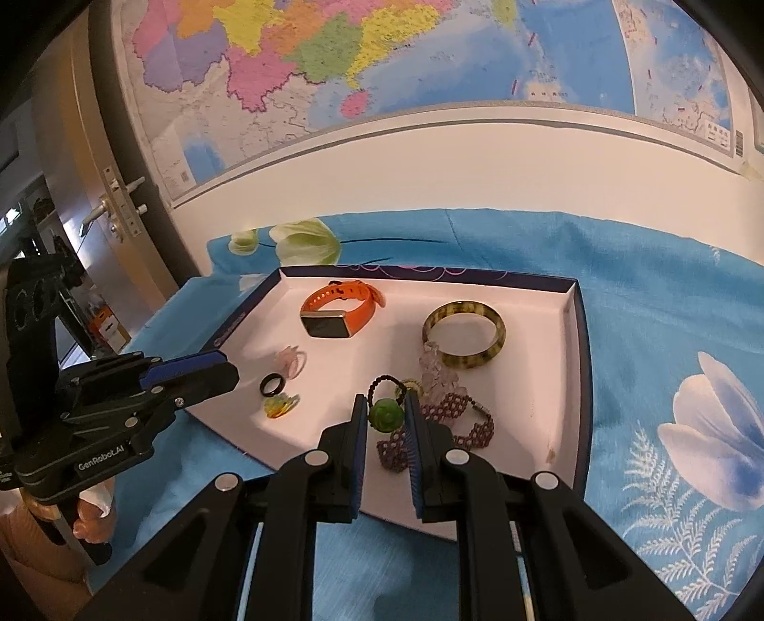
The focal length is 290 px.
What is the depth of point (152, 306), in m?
0.55
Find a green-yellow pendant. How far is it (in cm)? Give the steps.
Location: (386, 414)
Opposite edges: (376, 401), (395, 430)
Size in pixels = √((395 − 376)² + (430 − 401)²) = 35 px
Real size ≈ 1.5 cm
Depth = focal length × real size / size in pixels = 290 × 1.5 / 35 = 12.4 cm
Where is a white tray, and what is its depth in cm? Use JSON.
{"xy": [534, 389], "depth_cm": 16.6}
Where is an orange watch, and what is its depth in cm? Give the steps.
Location: (322, 324)
Opposite edges: (307, 331), (373, 287)
Size in pixels = √((373 − 307)² + (331 − 287)²) = 79 px
Real size ≈ 6.9 cm
Depth = focal length × real size / size in pixels = 290 × 6.9 / 79 = 25.3 cm
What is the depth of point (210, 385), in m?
0.14
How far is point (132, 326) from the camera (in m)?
0.80
